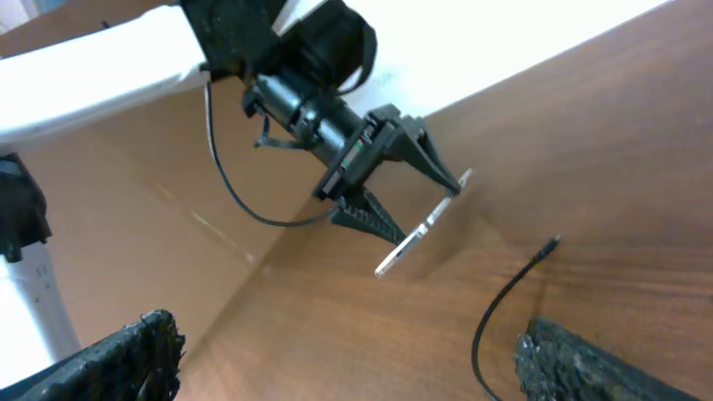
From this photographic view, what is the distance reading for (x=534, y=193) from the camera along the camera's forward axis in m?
0.38

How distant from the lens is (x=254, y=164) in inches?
41.05

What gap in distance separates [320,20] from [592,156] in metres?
0.29

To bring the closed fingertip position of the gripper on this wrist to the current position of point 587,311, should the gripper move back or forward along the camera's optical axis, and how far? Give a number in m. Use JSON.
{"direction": "forward", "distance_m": 0.157}

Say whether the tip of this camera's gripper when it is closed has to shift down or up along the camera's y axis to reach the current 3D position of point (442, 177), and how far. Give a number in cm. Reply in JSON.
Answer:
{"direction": "up", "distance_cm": 5.3}

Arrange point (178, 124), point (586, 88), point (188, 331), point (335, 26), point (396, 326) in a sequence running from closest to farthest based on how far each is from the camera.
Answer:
point (335, 26)
point (396, 326)
point (586, 88)
point (188, 331)
point (178, 124)

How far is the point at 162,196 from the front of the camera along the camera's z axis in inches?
35.65

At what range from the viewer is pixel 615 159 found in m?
0.33

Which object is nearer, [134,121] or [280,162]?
[134,121]

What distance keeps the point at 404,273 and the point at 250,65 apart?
292 mm

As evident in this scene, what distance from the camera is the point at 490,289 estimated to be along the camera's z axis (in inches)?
13.02

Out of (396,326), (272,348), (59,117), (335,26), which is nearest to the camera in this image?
(59,117)

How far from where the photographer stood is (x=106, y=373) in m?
0.07

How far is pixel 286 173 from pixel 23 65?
2.715 ft

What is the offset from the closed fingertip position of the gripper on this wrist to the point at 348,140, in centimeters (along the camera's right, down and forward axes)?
(-0.4, -8.5, 21.5)

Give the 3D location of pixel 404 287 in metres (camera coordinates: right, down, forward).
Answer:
(0.061, 0.105, 0.427)

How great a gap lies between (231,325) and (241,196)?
1.204 ft

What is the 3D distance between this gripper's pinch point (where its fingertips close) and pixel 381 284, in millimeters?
384

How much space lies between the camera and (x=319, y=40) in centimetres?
33.1

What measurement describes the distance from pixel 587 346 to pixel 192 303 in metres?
0.97

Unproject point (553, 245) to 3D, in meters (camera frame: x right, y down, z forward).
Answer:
(0.171, 0.040, 0.308)

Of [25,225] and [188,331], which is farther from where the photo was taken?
[188,331]

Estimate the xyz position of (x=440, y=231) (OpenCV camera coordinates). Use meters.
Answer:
(0.110, 0.040, 0.457)

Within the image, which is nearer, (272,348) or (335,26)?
(335,26)

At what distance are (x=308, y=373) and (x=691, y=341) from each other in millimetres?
374

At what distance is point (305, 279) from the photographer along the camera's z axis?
2.174 ft

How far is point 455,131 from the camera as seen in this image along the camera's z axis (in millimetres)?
642
